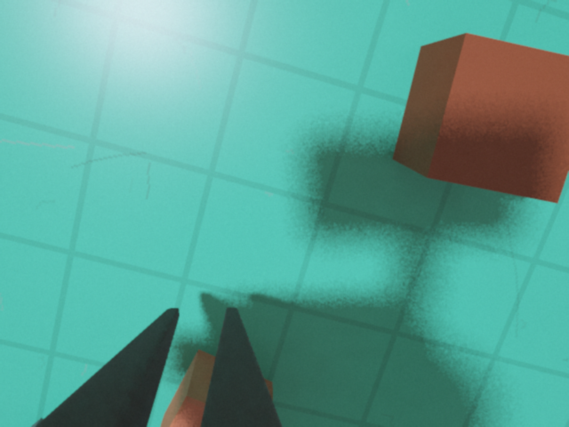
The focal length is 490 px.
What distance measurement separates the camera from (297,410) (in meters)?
0.197

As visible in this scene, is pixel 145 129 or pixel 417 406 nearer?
pixel 145 129

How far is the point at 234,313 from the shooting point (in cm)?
15.1

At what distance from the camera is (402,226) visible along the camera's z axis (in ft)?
0.592

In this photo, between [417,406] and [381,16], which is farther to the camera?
[417,406]

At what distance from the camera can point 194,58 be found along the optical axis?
0.537 feet

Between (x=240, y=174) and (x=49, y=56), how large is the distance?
0.074 metres

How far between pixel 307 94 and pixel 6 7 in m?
0.101

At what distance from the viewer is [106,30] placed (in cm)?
16.1

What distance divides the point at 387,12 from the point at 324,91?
0.033 m

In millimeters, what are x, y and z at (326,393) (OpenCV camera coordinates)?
(17, 72, 196)

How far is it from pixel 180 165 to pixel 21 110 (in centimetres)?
5.6

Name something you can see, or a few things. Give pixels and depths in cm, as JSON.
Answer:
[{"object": "block", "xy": [488, 116], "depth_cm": 13.3}]

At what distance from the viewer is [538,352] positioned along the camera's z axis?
0.195 meters

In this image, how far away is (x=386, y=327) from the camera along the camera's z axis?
0.190 meters

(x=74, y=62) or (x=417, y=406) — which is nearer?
(x=74, y=62)

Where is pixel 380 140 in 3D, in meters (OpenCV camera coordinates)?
(0.034, -0.025, 0.173)

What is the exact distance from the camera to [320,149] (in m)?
0.173
